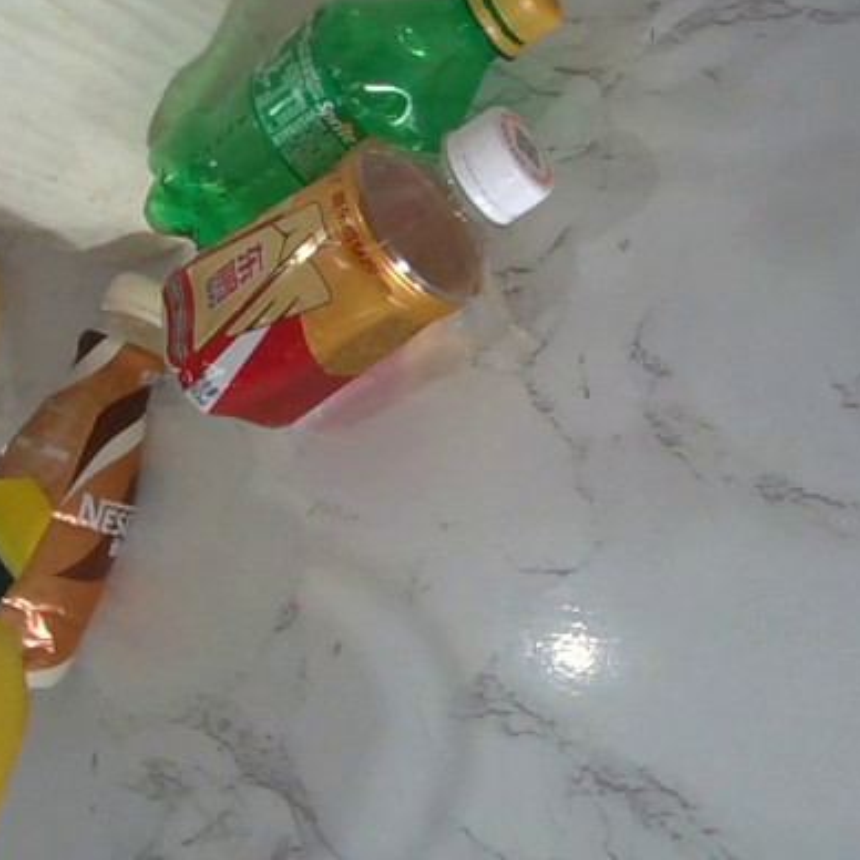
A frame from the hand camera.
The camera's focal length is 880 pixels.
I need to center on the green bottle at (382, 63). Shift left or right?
Confirmed: left.
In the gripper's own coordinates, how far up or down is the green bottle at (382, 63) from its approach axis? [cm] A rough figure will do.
It's 4 centimetres up.
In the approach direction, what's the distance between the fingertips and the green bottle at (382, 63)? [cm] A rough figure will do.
Something like 21 centimetres.
